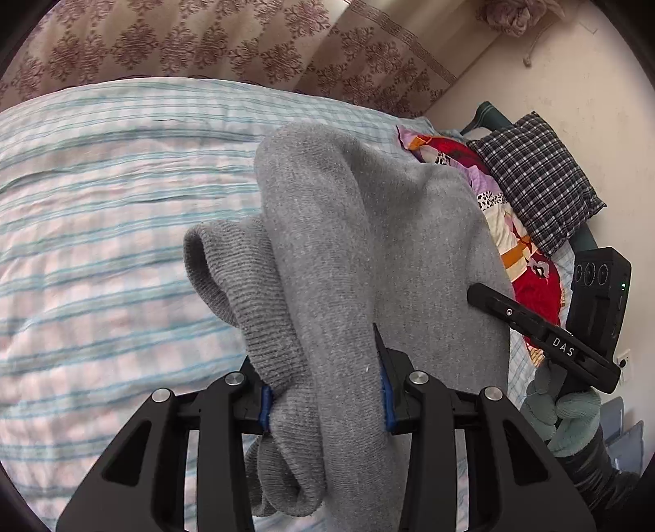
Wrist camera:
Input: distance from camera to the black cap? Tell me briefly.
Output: This photo doesn't show any black cap.
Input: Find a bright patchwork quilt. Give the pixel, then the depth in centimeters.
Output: column 528, row 246, 57.4 cm
